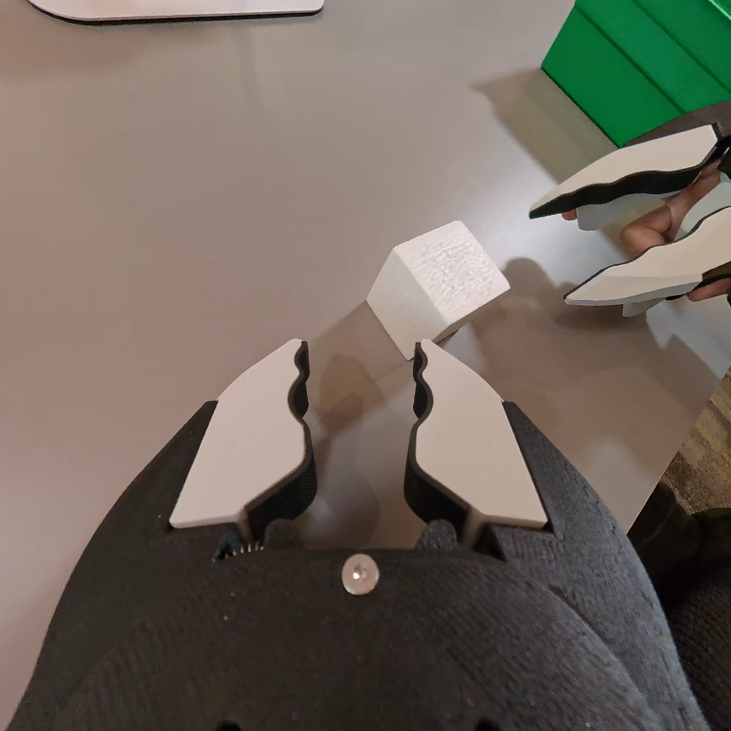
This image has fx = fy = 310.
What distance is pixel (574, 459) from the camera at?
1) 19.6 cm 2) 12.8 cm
1

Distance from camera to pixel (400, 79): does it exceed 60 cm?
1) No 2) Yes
1

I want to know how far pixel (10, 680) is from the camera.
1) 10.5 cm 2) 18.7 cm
1

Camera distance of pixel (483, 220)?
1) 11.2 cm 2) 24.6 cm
2

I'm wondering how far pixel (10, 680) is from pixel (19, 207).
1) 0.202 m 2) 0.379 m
1

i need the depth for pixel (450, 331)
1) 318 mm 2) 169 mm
2

